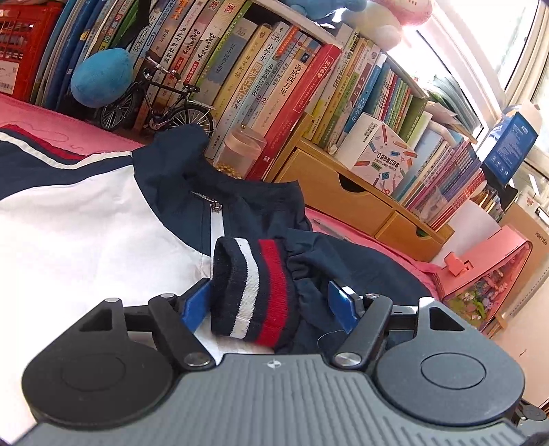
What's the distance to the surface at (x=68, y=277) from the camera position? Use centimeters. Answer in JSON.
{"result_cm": 9.8}
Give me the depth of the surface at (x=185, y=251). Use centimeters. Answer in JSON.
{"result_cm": 17.2}
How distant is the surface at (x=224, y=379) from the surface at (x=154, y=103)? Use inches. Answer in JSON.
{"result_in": 13.0}
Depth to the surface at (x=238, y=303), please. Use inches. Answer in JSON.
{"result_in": 5.3}
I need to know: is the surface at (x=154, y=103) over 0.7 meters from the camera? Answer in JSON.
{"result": false}
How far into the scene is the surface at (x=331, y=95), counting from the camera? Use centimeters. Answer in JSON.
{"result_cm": 37.5}
